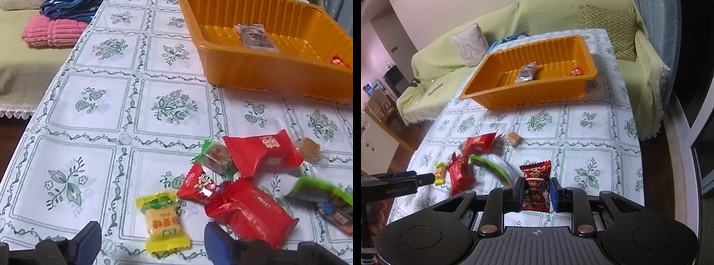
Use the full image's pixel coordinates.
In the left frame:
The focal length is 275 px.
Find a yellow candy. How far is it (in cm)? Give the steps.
Position in the image: (163, 222)
Edges: (152, 194), (171, 253)
Span in pixels = √((171 - 152)² + (253 - 194)²) = 62 px
Actual span ≈ 4.7 cm
Depth = focal length × actual span / span in pixels = 275 × 4.7 / 62 = 20.8 cm
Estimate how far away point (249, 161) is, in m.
0.214
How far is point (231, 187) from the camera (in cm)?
20.4
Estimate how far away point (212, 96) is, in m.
0.291
